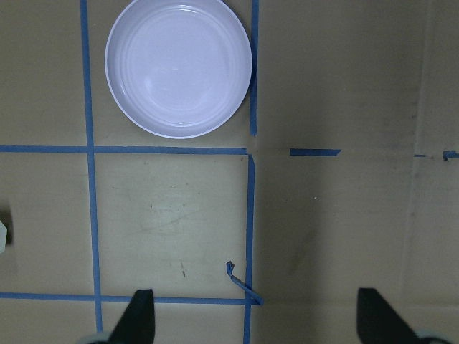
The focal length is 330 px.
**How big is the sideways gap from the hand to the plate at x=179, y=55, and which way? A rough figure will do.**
Approximately 3 in to the left.

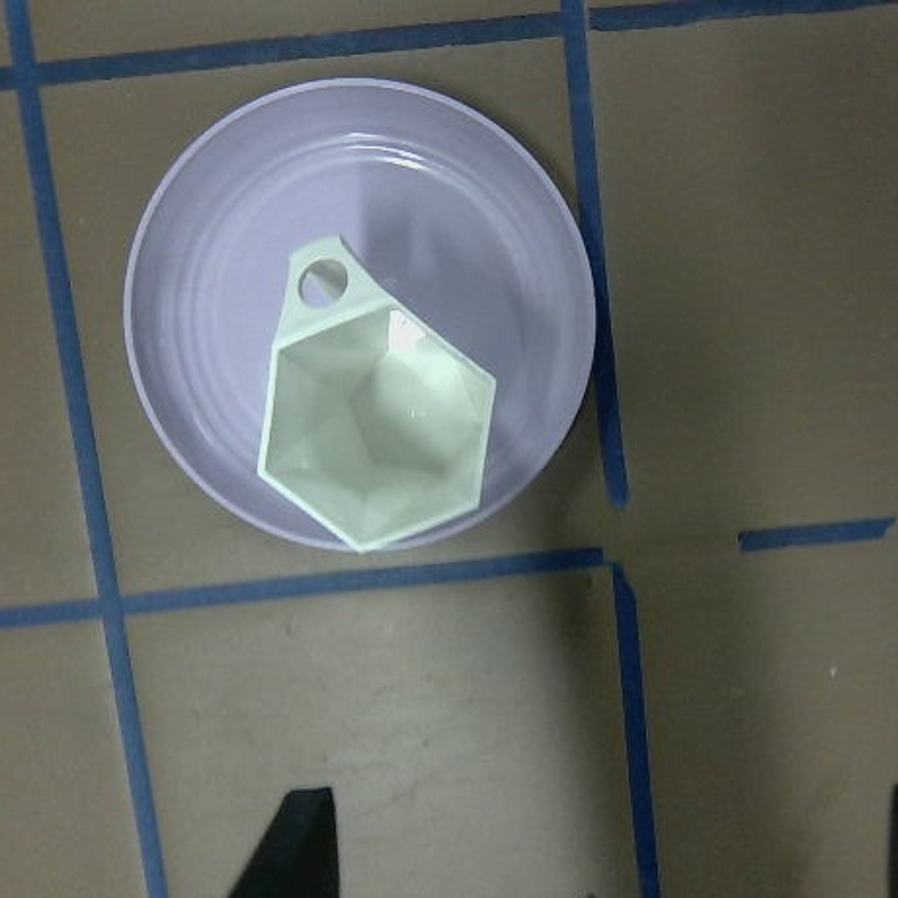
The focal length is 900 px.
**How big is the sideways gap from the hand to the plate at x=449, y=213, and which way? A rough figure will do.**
Approximately 2 in to the left.

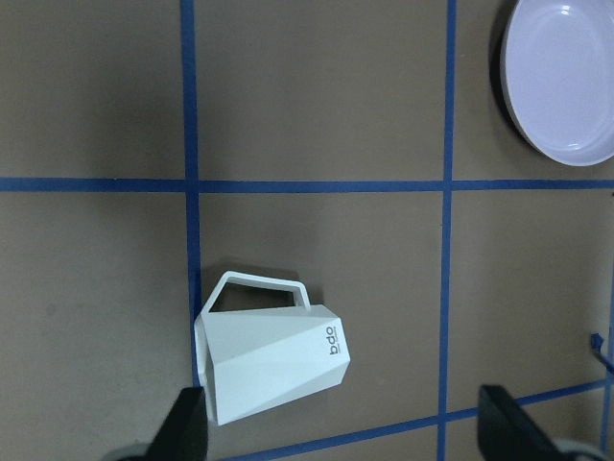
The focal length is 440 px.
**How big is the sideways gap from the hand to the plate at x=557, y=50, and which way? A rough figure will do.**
Approximately 9 in to the right.

